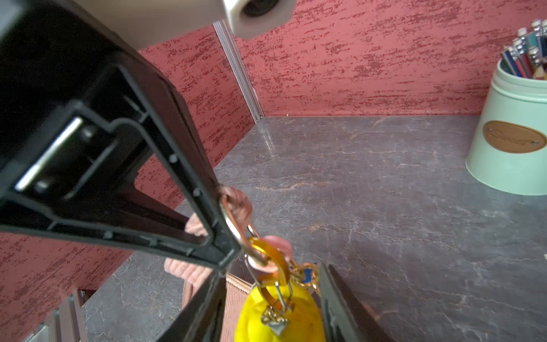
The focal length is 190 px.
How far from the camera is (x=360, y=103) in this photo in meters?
0.553

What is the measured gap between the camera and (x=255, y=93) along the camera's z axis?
2.490 feet

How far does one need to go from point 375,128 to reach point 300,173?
0.216m

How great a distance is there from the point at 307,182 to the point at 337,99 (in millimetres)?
295

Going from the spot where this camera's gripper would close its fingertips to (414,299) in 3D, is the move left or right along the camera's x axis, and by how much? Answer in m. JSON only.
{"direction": "right", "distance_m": 0.177}

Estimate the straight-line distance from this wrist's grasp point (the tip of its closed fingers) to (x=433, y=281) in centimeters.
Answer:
26.4

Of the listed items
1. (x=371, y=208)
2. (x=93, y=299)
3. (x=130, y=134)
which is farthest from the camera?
(x=93, y=299)

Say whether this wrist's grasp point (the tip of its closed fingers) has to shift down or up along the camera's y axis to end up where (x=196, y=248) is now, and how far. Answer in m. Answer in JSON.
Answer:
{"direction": "up", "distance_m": 0.020}

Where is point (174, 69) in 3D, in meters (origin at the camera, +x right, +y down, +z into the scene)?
(-0.273, -0.261, 0.552)

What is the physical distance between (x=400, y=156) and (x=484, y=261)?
0.201 metres

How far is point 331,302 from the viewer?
2.93 inches

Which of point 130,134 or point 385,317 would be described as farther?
point 385,317

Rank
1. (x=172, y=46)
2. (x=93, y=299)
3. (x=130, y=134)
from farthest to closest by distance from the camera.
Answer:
(x=172, y=46) > (x=93, y=299) > (x=130, y=134)

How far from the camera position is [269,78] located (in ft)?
2.211

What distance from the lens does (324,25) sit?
477 mm

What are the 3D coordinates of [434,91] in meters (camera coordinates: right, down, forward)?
(0.375, -0.160, 0.438)

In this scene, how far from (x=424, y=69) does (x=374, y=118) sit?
0.135 m

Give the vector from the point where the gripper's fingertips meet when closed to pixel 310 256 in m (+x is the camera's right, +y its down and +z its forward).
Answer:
(0.067, 0.086, 0.222)

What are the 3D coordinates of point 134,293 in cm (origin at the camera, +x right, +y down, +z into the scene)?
(-27.6, 24.0, 39.1)

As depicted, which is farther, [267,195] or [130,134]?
[267,195]

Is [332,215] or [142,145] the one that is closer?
[142,145]

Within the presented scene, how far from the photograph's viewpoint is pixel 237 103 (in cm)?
74.1

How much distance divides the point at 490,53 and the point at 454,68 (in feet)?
0.164

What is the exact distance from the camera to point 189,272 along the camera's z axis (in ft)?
0.300

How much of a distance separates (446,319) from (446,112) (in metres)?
0.422

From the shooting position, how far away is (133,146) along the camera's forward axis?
76 mm

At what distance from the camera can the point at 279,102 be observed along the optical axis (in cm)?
72.4
